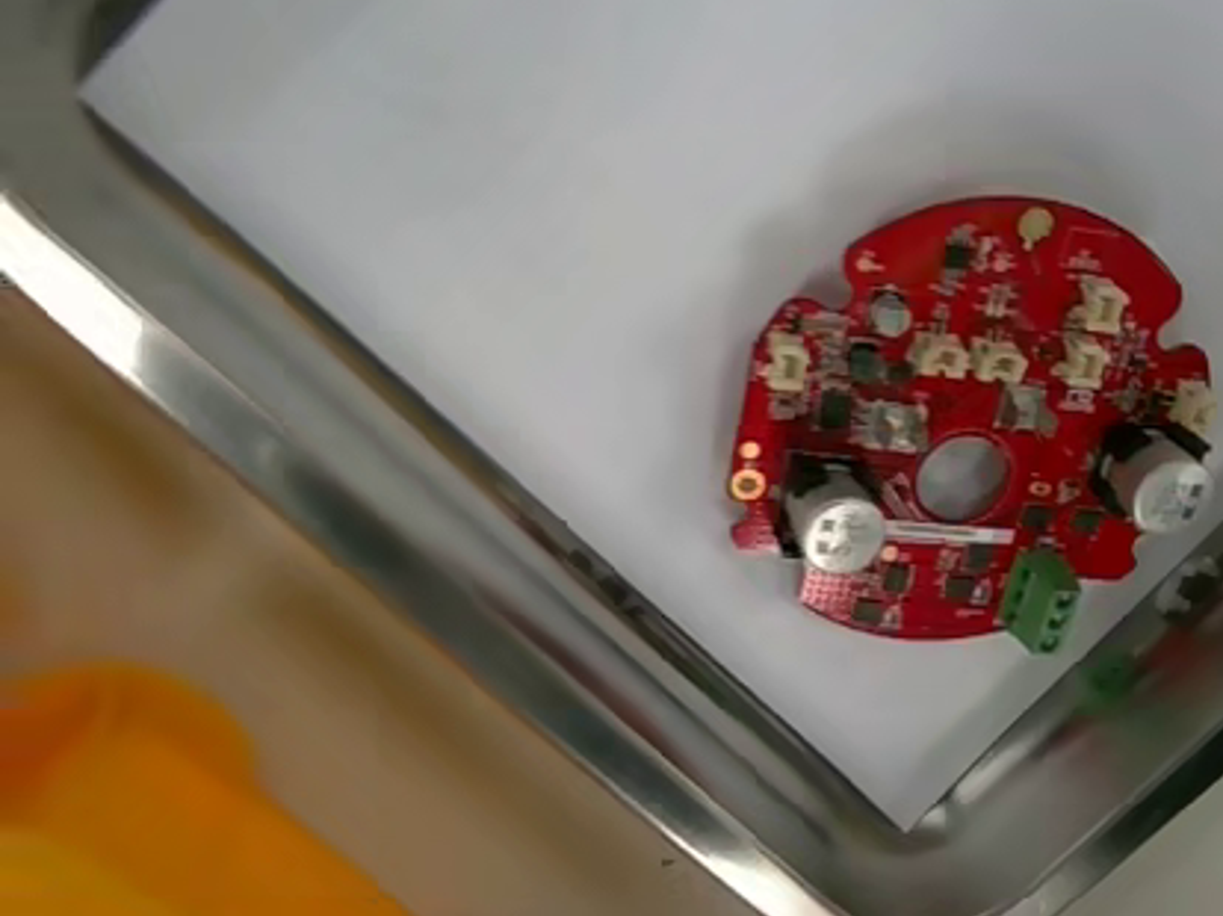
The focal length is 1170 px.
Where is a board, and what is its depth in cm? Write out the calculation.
Pixel: (970, 426)
Endpoints: (742, 400), (1208, 439)
Size in pixels = √((1208 − 742)² + (439 − 400)²) = 468 px
Actual size ≈ 8.9 cm
Depth = focal length × actual size / size in pixels = 1170 × 8.9 / 468 = 22.2 cm
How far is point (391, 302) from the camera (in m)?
0.205
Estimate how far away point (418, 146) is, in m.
0.198
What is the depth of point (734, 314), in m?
0.215
